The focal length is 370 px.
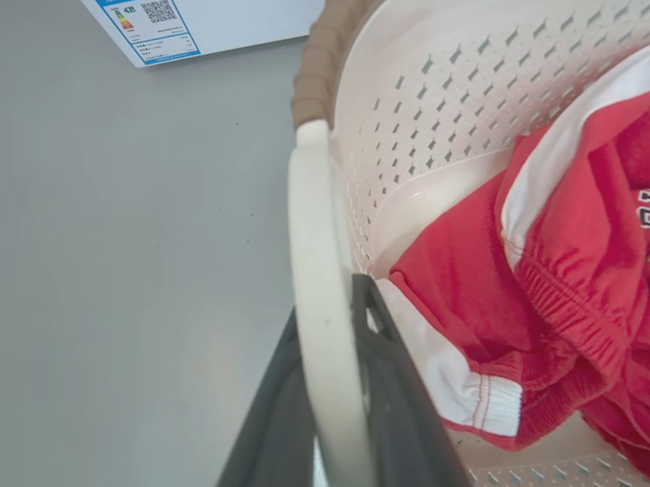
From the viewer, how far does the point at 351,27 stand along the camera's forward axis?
0.111m

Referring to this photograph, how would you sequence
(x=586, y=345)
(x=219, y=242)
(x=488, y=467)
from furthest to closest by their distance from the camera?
(x=219, y=242), (x=488, y=467), (x=586, y=345)

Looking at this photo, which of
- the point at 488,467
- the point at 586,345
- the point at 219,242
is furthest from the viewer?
the point at 219,242

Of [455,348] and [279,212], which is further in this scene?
[279,212]

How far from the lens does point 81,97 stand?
24.7 centimetres

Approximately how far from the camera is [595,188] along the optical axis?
0.489ft

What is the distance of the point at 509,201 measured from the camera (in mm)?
176

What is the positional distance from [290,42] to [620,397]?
11.08 inches

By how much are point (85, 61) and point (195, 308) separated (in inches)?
7.17

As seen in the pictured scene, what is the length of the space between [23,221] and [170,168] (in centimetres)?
9.2

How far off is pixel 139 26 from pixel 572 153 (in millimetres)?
235

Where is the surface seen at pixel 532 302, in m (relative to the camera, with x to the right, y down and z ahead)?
(0.092, 0.026, 0.159)

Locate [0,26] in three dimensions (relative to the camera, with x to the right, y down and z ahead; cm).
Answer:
(-23.1, -15.4, 27.1)

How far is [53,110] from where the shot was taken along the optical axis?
9.63 inches

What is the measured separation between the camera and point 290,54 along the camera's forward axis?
0.256m

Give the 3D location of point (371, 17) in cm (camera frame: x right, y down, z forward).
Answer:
(1.4, -7.0, 11.5)

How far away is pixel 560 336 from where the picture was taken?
15.3cm

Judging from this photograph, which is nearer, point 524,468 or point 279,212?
point 524,468

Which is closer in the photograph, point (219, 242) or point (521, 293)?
point (521, 293)

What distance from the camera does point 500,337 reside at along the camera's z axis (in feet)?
0.576

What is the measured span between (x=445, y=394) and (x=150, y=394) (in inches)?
6.43

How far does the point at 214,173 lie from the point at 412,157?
0.123 metres

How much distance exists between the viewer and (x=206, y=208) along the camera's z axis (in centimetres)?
23.4
